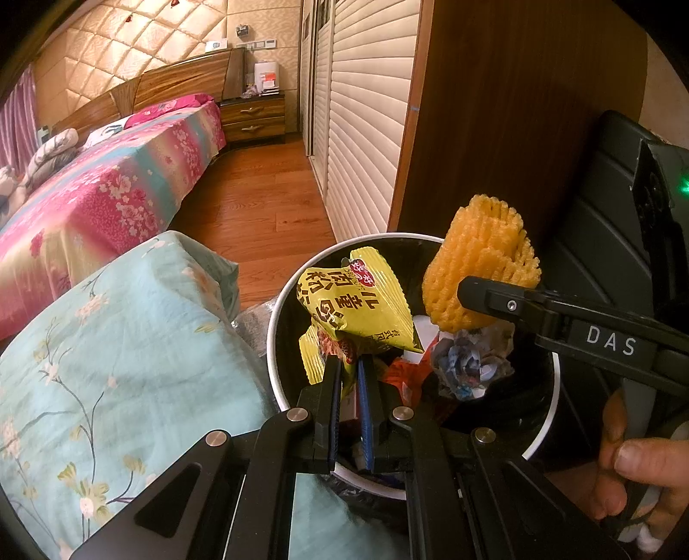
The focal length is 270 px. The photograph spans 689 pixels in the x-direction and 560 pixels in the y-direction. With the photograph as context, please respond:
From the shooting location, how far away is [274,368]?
140 mm

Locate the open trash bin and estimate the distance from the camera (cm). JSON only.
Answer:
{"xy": [276, 345], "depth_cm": 14.9}

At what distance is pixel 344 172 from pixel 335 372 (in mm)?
692

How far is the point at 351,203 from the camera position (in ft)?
2.195

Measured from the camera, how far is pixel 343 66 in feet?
1.653

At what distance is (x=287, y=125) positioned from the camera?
1.377 metres

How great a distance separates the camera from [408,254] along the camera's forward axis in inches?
8.84

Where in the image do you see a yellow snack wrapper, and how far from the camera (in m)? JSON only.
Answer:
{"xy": [358, 308], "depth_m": 0.113}

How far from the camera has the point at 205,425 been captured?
12.7cm

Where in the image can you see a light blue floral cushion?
[99, 353]

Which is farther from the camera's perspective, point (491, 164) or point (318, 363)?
point (491, 164)

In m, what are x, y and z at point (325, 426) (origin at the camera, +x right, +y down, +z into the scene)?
(-0.008, 0.038, 0.074)

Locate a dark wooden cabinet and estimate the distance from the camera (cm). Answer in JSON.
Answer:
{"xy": [508, 112], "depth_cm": 20.8}

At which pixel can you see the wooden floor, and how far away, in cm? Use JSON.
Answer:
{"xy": [254, 207], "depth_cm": 101.5}

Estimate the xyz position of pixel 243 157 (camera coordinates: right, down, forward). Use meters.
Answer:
(-0.630, -0.824, 1.338)

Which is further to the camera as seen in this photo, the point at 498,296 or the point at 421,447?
the point at 498,296

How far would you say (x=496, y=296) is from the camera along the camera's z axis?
0.342 ft

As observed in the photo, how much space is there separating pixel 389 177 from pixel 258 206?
76.2 centimetres

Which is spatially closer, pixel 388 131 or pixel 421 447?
pixel 421 447

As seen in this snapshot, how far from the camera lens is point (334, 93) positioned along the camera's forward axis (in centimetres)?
63.4

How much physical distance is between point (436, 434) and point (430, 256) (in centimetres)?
17.8

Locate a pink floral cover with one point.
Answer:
[95, 194]

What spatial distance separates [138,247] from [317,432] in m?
0.279
